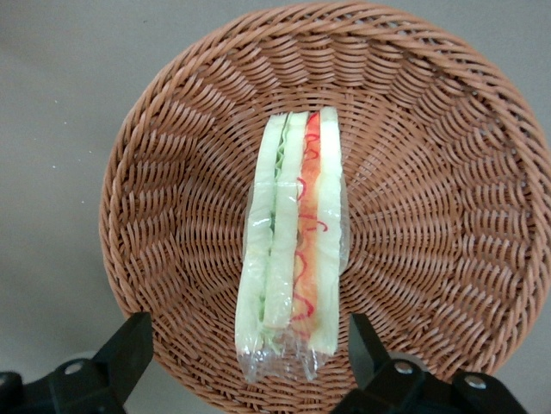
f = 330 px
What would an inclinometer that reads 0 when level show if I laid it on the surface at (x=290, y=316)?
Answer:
32°.
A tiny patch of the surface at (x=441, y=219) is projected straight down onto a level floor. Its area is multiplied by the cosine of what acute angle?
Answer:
5°.
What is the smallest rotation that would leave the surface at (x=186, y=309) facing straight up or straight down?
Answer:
62°.
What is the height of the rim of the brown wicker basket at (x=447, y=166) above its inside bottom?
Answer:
5 cm.
